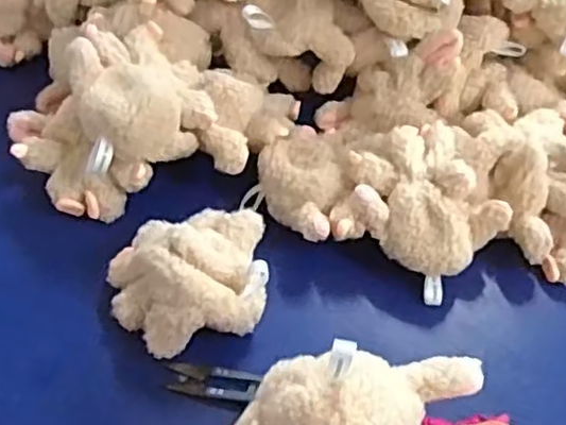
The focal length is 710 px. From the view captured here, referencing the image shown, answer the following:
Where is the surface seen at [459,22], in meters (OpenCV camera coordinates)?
(0.151, -0.163, 0.605)

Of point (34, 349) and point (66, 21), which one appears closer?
point (34, 349)

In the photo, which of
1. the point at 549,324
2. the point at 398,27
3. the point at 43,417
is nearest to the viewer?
the point at 43,417

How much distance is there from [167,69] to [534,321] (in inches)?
13.70

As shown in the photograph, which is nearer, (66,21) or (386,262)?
(386,262)

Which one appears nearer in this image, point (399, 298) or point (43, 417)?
point (43, 417)

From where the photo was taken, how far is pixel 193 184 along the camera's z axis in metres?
0.611

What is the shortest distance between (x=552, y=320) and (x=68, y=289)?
1.208 ft

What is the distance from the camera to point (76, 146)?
1.885 feet

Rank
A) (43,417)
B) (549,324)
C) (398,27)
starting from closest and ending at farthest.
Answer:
(43,417)
(549,324)
(398,27)

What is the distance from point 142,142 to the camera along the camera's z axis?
54.3cm

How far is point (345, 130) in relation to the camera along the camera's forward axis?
0.635m

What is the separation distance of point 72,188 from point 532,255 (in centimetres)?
36.4

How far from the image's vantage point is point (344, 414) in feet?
1.079

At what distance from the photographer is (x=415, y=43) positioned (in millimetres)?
613

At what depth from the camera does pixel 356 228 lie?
54.0 centimetres

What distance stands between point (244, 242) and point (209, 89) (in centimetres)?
14.6

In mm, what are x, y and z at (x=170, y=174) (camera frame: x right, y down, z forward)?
(-94, -32, 599)

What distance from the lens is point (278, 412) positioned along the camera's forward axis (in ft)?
1.113

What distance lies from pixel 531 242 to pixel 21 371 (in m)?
0.385

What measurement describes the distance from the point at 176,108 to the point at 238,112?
0.195ft

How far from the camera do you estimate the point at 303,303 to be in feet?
1.757

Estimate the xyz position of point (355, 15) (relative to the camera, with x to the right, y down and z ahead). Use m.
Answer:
(0.064, -0.173, 0.623)
